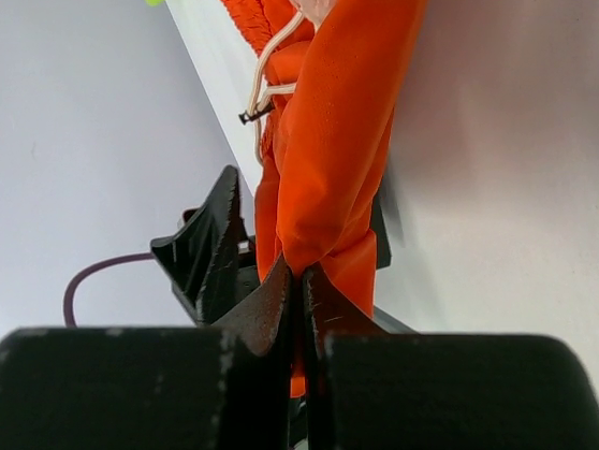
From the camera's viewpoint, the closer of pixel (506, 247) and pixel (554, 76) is pixel (554, 76).
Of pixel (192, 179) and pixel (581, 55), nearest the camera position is pixel (581, 55).
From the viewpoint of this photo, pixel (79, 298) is 69.6 centimeters away.
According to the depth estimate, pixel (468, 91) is 19.1 centimeters from the camera.
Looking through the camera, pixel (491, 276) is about 24.6 centimeters away.
